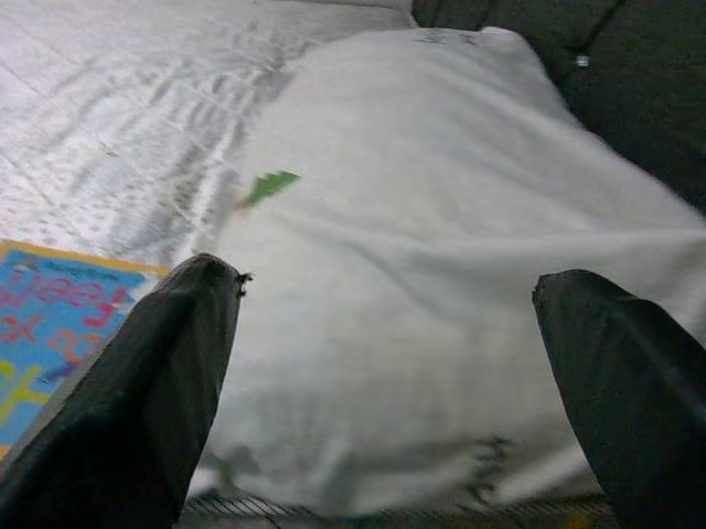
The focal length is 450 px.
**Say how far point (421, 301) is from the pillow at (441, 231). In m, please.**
Approximately 0.040 m.

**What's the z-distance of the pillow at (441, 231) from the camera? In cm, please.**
Approximately 23.6 cm.

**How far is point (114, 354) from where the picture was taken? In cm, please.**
6.3 cm.

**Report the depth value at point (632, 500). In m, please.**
Point (632, 500) sits about 0.071 m away.

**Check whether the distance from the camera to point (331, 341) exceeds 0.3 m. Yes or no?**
no

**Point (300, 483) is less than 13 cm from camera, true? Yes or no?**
no

